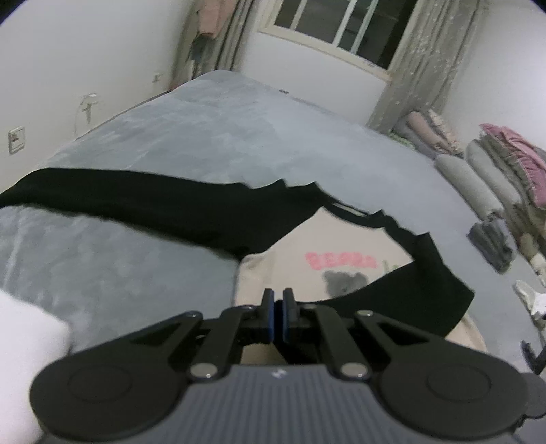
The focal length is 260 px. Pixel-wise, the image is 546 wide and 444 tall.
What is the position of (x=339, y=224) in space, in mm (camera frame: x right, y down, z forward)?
(93, -18, 390)

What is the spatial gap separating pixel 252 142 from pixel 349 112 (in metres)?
2.237

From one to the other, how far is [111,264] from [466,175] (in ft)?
4.899

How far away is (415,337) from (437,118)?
258.2 centimetres

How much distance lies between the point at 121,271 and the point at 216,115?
0.554 m

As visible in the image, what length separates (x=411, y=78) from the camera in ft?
6.305

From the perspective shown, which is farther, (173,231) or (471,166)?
(471,166)

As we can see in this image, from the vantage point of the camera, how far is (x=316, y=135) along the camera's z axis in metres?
0.786

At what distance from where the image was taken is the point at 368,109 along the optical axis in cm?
231.6

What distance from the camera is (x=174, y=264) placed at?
23.5 cm

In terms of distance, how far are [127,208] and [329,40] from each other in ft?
8.788

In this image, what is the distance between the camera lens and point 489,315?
1.216 feet

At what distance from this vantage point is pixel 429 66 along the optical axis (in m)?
1.827

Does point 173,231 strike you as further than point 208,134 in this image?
No

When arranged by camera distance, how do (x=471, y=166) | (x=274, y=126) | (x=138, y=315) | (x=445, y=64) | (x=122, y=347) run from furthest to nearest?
1. (x=445, y=64)
2. (x=471, y=166)
3. (x=274, y=126)
4. (x=138, y=315)
5. (x=122, y=347)

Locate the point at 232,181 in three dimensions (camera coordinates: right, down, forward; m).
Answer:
(-0.073, -0.084, 0.385)

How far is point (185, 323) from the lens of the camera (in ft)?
0.281

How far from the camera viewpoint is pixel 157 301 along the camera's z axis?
0.196 metres

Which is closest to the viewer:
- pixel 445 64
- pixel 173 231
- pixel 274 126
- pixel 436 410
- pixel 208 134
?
pixel 436 410

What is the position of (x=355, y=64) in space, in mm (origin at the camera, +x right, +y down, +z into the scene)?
(752, -1703, 2036)

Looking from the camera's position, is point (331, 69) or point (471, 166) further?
point (331, 69)

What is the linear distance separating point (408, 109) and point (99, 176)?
2.741 metres

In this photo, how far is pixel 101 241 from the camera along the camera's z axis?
0.209m
